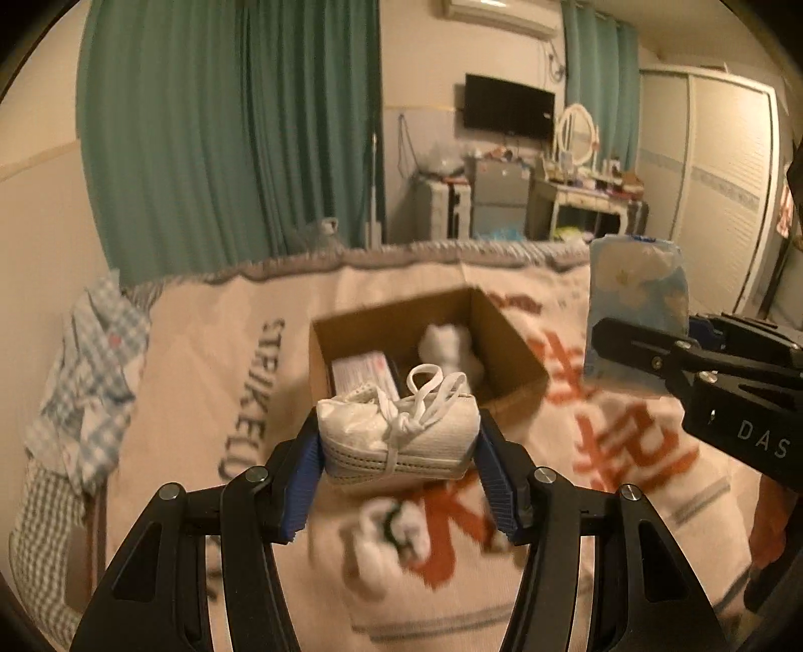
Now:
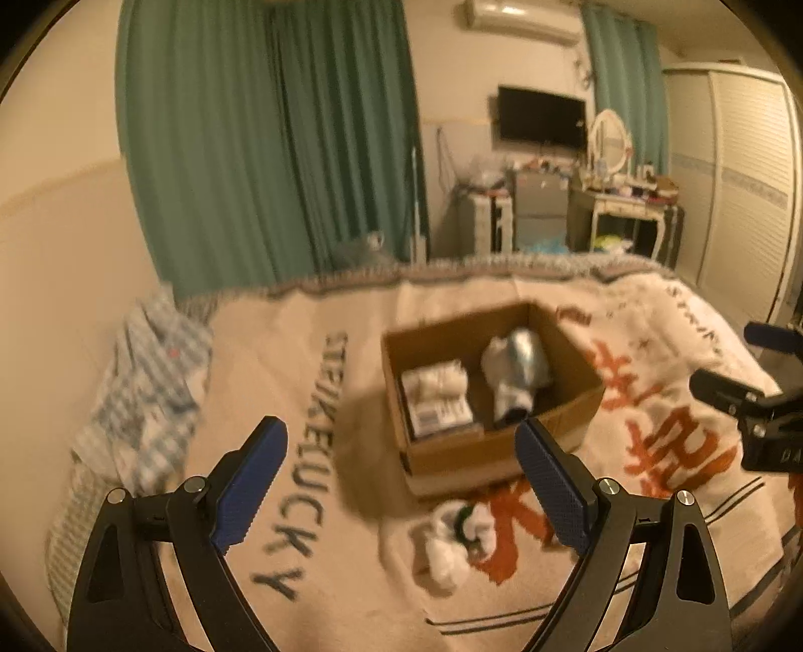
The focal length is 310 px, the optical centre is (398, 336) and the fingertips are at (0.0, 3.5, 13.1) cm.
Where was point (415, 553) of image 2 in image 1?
[344, 553]
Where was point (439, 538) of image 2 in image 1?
[367, 538]
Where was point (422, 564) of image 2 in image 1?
[351, 565]
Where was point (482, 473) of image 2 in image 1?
[412, 470]
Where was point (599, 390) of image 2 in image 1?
[544, 380]
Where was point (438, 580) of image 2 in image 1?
[368, 583]
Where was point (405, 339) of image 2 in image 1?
[333, 324]
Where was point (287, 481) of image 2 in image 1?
[212, 476]
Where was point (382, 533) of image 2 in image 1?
[311, 531]
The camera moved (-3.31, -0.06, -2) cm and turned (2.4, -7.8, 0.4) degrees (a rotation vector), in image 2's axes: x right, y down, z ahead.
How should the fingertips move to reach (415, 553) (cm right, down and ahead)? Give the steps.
In image 1: (344, 553)
Lens distortion: too large to triangulate
Depth ≈ 25.0 cm
Right of the camera ≈ 1.7 cm
Down from the camera ≈ 21.3 cm
Offset = (right, down, depth) - fingertips = (1.7, 21.3, 25.0) - (0.0, 3.5, 13.1) = (1.7, 17.8, 11.9) cm
Would closing now pinch that exact spot? no
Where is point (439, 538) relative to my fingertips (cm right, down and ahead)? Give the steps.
In image 1: (367, 538)
Lens distortion: too large to triangulate
Depth ≈ 24.2 cm
Right of the camera ≈ 3.8 cm
Down from the camera ≈ 18.7 cm
Offset = (right, down, depth) - fingertips = (3.8, 18.7, 24.2) - (0.0, 3.5, 13.1) = (3.8, 15.2, 11.1) cm
Would closing now pinch that exact spot? no
